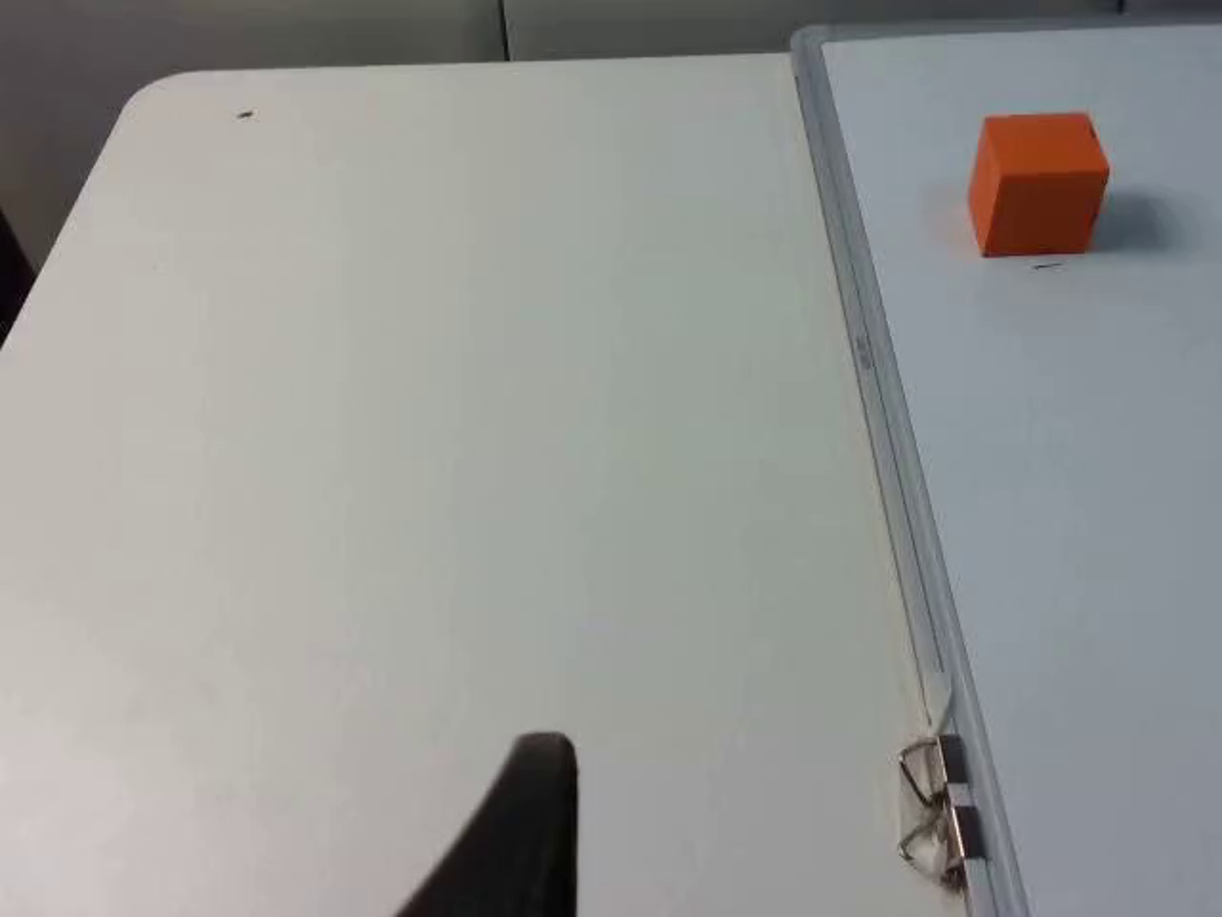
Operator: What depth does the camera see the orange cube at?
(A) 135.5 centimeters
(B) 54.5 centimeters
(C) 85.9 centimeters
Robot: B
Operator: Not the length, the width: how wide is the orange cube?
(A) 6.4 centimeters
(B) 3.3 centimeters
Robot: A
